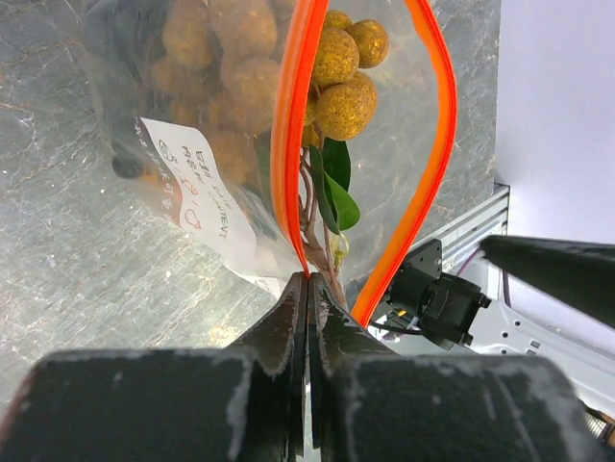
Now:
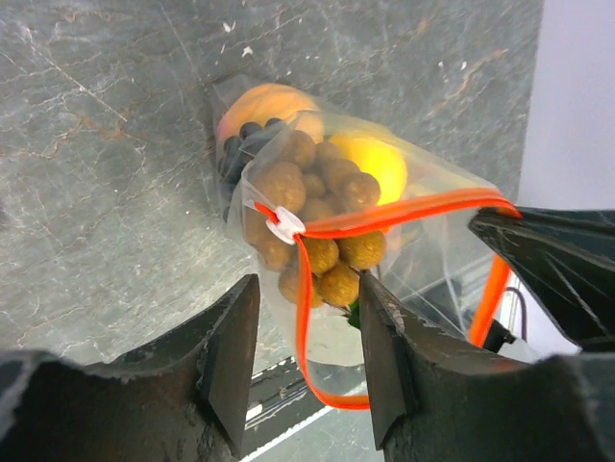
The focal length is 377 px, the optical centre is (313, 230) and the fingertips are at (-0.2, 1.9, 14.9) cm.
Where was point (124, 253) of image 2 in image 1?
[30, 243]
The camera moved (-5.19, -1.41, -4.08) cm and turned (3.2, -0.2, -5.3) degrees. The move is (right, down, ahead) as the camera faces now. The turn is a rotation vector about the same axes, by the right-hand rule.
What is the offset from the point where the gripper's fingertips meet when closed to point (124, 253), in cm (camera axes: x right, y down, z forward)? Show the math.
Same point in image 1: (30, 243)
Lens distortion: small
Corrected for the turn = (30, 243) rotated by (-3.2, 0.2, 5.3) degrees = (31, 238)
Shift in x = 31 - 124 = -93 px
Pixels from centre = 31 - 313 = -282 px
Depth = (focal length * move right - pixels from centre * move ahead) / shift = (377 * (-5.19) - (-282) * (-4.08)) / (-93) = (-1956.63 - 1150.56) / (-93) = -3107.19 / (-93) = 33.4 cm
Right of the camera ≈ -16.9 cm
Down from the camera ≈ 2.1 cm
Offset = (right, down, depth) - fingertips = (-16.9, 2.1, 33.4) - (-0.2, 1.9, 14.9) = (-16.7, 0.2, 18.5) cm
Between the fingers? no
